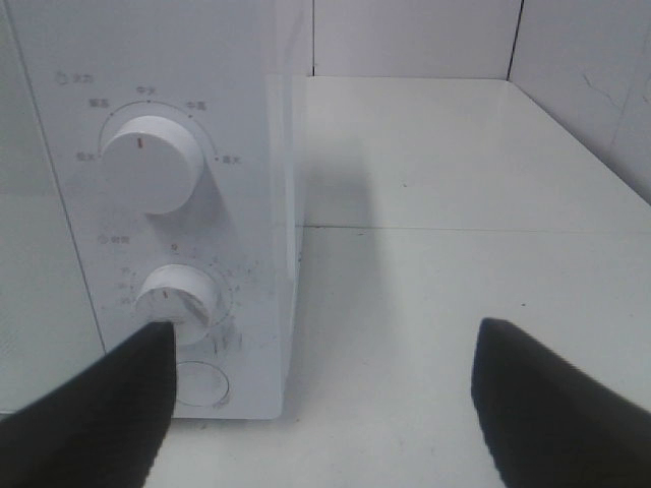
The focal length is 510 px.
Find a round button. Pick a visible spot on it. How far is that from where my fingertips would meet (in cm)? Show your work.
Where the fingertips would meet: at (325, 356), depth ≈ 12.0 cm
Round button: at (153, 160), depth ≈ 19.9 cm
Forward = object depth - fingertip depth = 19.9 - 12.0 = 7.9 cm
Right of the fingertips ≈ -6.7 cm
Down from the fingertips ≈ -5.6 cm
Total distance = √(forward² + right² + down²) = √(7.9² + (-6.7)² + (-5.6)²) = 11.8 cm
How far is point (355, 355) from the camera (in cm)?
37.2
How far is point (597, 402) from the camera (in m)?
0.08
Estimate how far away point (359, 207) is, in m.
0.57
